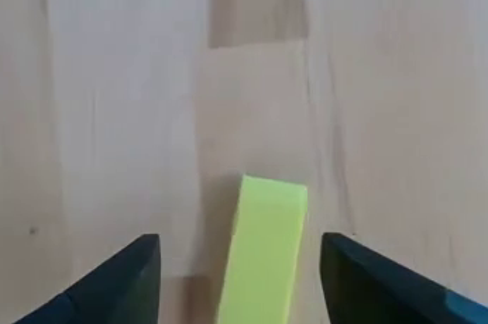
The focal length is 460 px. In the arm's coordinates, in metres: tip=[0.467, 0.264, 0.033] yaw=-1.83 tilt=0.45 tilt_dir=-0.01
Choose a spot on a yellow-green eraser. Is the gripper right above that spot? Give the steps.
Yellow-green eraser: pixel (261, 265)
Where the gripper would land: (249, 243)
Offset right in the image ~ 0.004 m
Offset up in the image ~ -0.006 m
Image right, in the arm's axes = (cos(yaw), sin(yaw)) = (cos(-1.83), sin(-1.83)) = (-0.256, -0.967)
Image up, in the arm's axes = (-sin(yaw), cos(yaw)) = (0.967, -0.256)
Move = offset right * image right + offset up * image up = 0.004 * (-0.256, -0.967) + (-0.006) * (0.967, -0.256) = (-0.007, -0.002) m
Goal = tip + move = (0.467, 0.264) + (-0.007, -0.002) = (0.460, 0.262) m
Distance to move = sqrt((-0.007)**2 + (-0.002)**2) = 0.007 m
Lined up (within 0.02 m)? 0.007 < 0.02, so yes
